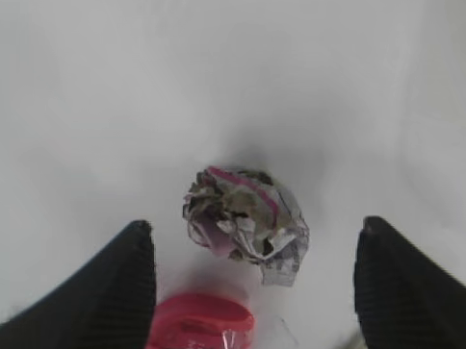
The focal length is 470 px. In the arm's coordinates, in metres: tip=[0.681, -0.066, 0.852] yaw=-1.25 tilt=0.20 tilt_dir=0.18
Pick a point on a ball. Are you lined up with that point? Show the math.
Ball: at (247, 224)
Going straight down, the gripper lands at: (248, 192)
Error right in the picture ≈ 0.000 m
Error up in the picture ≈ -0.012 m
Picture right, in the arm's axes = (cos(yaw), sin(yaw)) = (cos(-1.25), sin(-1.25)) = (0.315, -0.949)
Picture up, in the arm's axes = (-sin(yaw), cos(yaw)) = (0.949, 0.315)
Move = error right · picture right + error up · picture up = 0.000 · (0.315, -0.949) + (-0.012) · (0.949, 0.315) = (-0.011, -0.004) m
Goal = tip + move = (0.681, -0.066) + (-0.011, -0.004) = (0.670, -0.070) m
Distance to move = √((-0.011)² + (-0.004)²) = 0.012 m
Lined up (within 0.02 m)? 0.012 < 0.02, so yes
